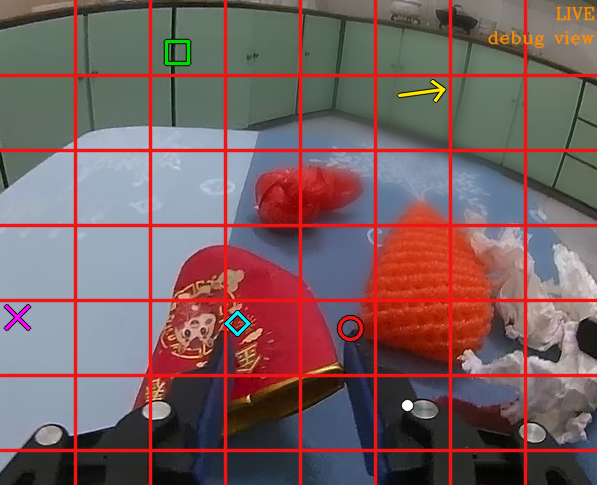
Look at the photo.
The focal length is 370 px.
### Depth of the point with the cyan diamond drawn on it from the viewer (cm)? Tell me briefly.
Depth: 12.8 cm.

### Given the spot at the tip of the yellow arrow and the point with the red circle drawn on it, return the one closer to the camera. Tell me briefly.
The point with the red circle drawn on it.

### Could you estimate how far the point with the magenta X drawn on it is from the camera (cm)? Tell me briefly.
17.1 cm.

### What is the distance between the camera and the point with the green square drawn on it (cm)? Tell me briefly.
The camera is 149.0 cm from the point with the green square drawn on it.

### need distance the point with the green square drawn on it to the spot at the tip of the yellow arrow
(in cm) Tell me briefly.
roughly 154.9 cm

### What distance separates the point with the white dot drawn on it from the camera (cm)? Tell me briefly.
It's roughly 7.9 cm from the lens.

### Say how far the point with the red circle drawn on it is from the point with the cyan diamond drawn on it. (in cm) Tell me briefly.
I'd say 9.1 cm.

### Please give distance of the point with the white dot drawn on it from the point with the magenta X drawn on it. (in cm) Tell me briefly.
My estimate is 21.6 cm.

